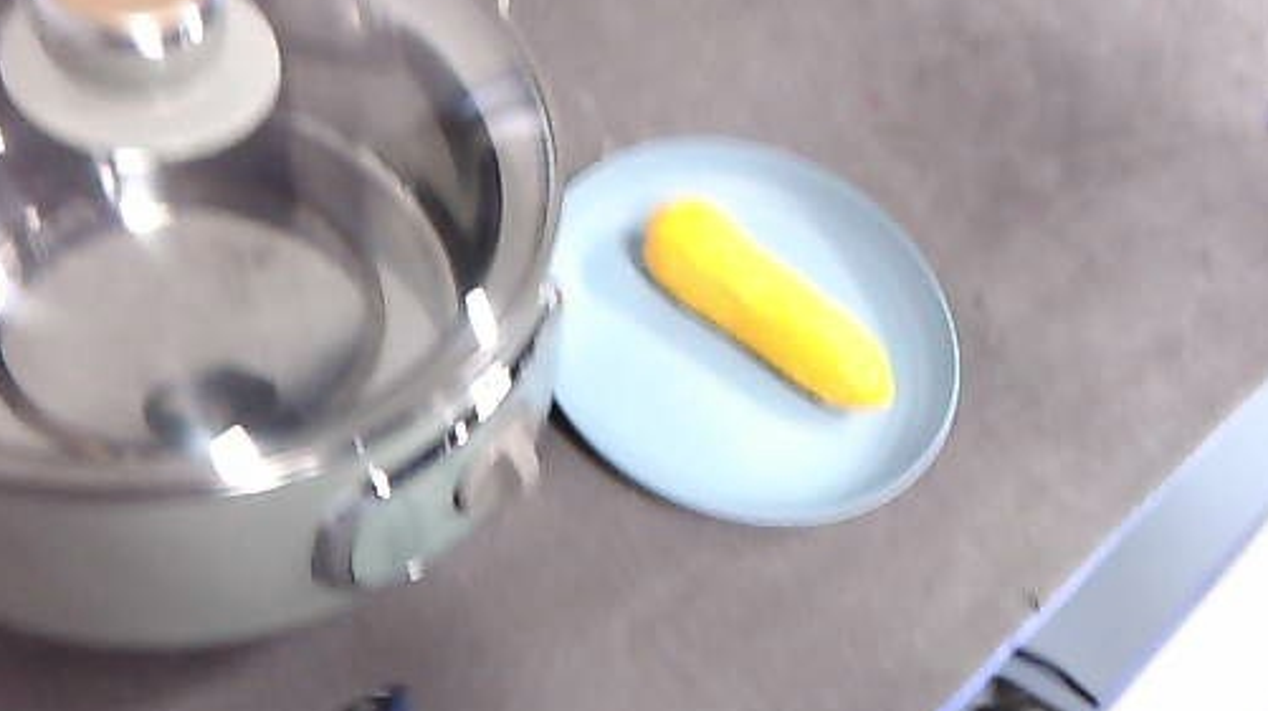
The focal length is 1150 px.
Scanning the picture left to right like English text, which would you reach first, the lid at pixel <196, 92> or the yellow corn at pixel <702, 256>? The lid.
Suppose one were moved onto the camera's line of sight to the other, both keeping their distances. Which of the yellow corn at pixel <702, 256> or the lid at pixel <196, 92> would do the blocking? The lid.
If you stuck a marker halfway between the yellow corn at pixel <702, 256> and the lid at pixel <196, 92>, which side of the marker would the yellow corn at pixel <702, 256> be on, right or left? Right.
